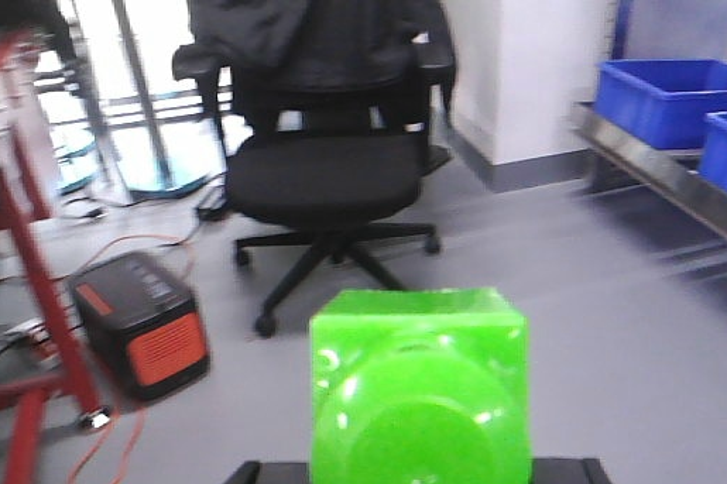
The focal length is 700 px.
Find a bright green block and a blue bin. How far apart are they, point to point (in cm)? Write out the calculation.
Bright green block: at (422, 459), depth ≈ 9.4 cm
Blue bin: at (661, 99), depth ≈ 183.8 cm
Difference in the image plane ≈ 87.1 cm
Depth difference = 183.8 - 9.4 = 174.4 cm
Total distance = √(difference in the image plane² + depth difference²) = √(87.1² + 174.4²) = 194.9 cm
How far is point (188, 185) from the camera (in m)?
2.52
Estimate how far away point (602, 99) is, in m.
2.08
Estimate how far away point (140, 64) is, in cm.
238.7
